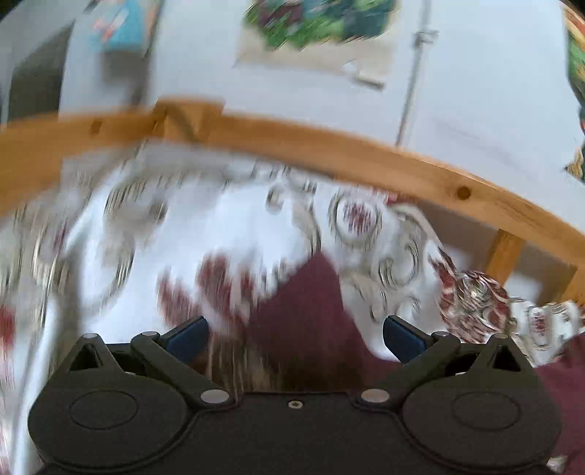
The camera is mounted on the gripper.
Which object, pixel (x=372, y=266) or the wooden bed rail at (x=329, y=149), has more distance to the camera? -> The wooden bed rail at (x=329, y=149).
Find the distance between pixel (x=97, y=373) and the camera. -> 6 cm.
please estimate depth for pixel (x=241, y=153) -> 39 cm.
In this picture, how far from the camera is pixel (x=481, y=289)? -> 32 cm.
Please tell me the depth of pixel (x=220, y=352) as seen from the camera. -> 17 cm.
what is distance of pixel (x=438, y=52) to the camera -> 30 cm.
